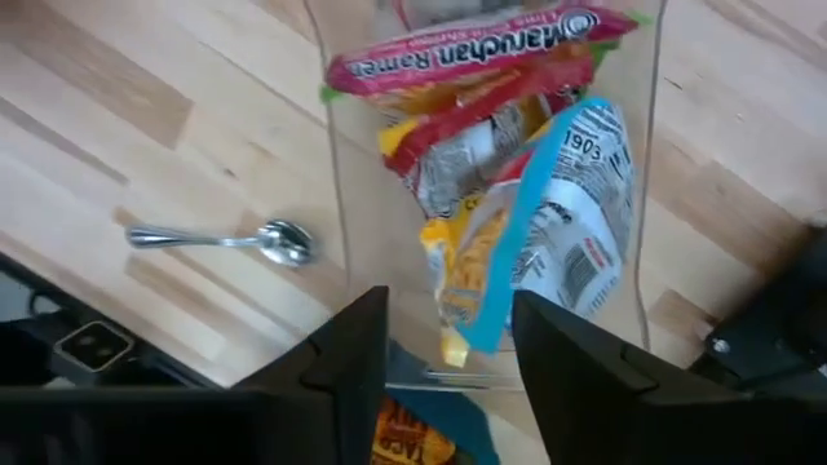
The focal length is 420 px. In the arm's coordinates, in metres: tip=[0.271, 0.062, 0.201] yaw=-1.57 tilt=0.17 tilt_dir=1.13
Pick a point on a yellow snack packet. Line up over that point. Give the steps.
Yellow snack packet: at (460, 279)
Spot straight below the gripper: (463, 240)
Error right in the image ~ 0.000 m
Error up in the image ~ -0.013 m
Image right, in the arm's axes = (cos(yaw), sin(yaw)) = (cos(-1.57), sin(-1.57)) = (0.001, -1.000)
Image up, in the arm's axes = (-sin(yaw), cos(yaw)) = (1.000, 0.001)
Move = error right * image right + error up * image up = 0.000 * (0.001, -1.000) + (-0.013) * (1.000, 0.001) = (-0.013, 0.000) m
Goal = tip + move = (0.271, 0.062) + (-0.013, 0.000) = (0.258, 0.062) m
Distance to move = sqrt((-0.013)**2 + 0.000**2) = 0.013 m
Lined up before the move (within 0.02 m)? 0.013 < 0.02, so yes
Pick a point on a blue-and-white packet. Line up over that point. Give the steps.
Blue-and-white packet: at (576, 212)
Spot straight below the gripper: (463, 240)
Error right in the image ~ 0.042 m
Error up in the image ~ 0.012 m
Image right, in the arm's axes = (cos(yaw), sin(yaw)) = (cos(-1.57), sin(-1.57)) = (0.001, -1.000)
Image up, in the arm's axes = (-sin(yaw), cos(yaw)) = (1.000, 0.001)
Move = error right * image right + error up * image up = 0.042 * (0.001, -1.000) + 0.012 * (1.000, 0.001) = (0.012, -0.042) m
Goal = tip + move = (0.271, 0.062) + (0.012, -0.042) = (0.283, 0.020) m
Distance to move = sqrt(0.012**2 + (-0.042)**2) = 0.044 m
Lined up before the move (within 0.02 m)? 0.044 >= 0.02, so no
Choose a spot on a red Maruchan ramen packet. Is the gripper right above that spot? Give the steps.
Red Maruchan ramen packet: at (485, 41)
Spot straight below the gripper: (463, 240)
Error right in the image ~ 0.006 m
Error up in the image ~ 0.078 m
Image right, in the arm's axes = (cos(yaw), sin(yaw)) = (cos(-1.57), sin(-1.57)) = (0.001, -1.000)
Image up, in the arm's axes = (-sin(yaw), cos(yaw)) = (1.000, 0.001)
Move = error right * image right + error up * image up = 0.006 * (0.001, -1.000) + 0.078 * (1.000, 0.001) = (0.078, -0.006) m
Goal = tip + move = (0.271, 0.062) + (0.078, -0.006) = (0.349, 0.056) m
Distance to move = sqrt(0.078**2 + (-0.006)**2) = 0.078 m
Lined up (within 0.02 m)? 0.078 >= 0.02, so no
